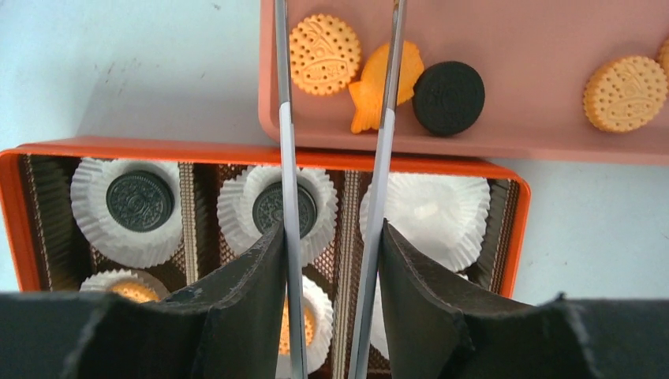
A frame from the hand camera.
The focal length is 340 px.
1. What's the straight distance from the surface at <62, 258> over to the surface at <6, 127>? No need to be exact.
11cm
2. the surface at <74, 279> vs the surface at <644, 152>, which is further away
the surface at <74, 279>
3. Give me the range from the camera to the surface at <62, 258>. No need to be exact.
24cm
4. In this picture, how far from the camera is the surface at <650, 182>? No need to be exact.
26cm
5. Could you estimate how far the surface at <6, 127> is from the camera? No need to be exact.
25cm
